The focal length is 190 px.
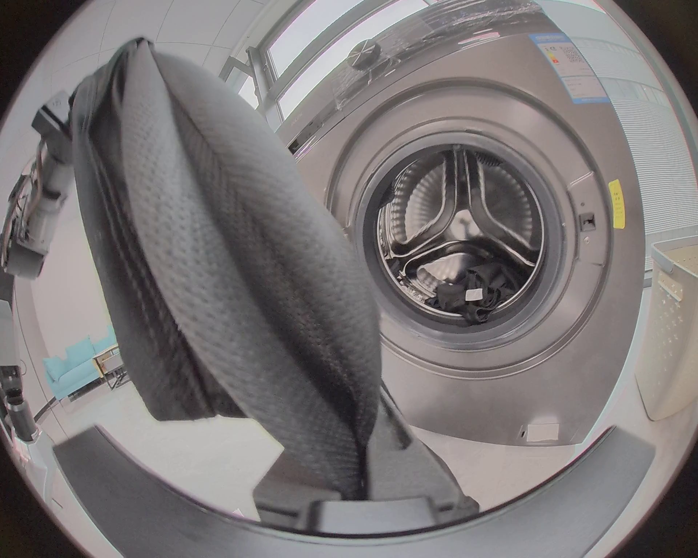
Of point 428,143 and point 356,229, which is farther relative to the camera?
point 356,229

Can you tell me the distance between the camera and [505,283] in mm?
297

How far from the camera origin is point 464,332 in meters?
0.28

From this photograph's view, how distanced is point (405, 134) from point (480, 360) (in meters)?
0.38

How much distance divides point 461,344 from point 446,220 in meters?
0.34

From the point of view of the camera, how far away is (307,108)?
0.28m

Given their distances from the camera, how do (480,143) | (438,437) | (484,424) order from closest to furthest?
(480,143) < (484,424) < (438,437)

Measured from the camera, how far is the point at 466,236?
1.513 feet

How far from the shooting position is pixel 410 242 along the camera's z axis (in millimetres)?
582

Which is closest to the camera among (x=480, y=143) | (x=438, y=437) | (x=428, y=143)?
(x=480, y=143)

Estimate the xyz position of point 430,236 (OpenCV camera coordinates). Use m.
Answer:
(0.236, -0.125, 0.524)

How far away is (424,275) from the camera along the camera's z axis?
0.60 m

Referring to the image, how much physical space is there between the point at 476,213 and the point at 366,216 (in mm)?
317

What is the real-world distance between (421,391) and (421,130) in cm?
47.6

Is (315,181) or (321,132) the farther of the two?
(315,181)

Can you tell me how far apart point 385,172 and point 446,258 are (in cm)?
36.5

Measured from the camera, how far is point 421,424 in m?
0.40

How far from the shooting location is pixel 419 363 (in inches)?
13.36

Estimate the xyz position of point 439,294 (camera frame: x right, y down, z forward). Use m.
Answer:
(0.210, 0.037, 0.417)

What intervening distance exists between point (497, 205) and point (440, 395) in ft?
1.54

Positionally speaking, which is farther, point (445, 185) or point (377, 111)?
point (445, 185)

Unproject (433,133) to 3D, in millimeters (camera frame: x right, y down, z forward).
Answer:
(110, -193, 199)

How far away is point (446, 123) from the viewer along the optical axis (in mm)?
186
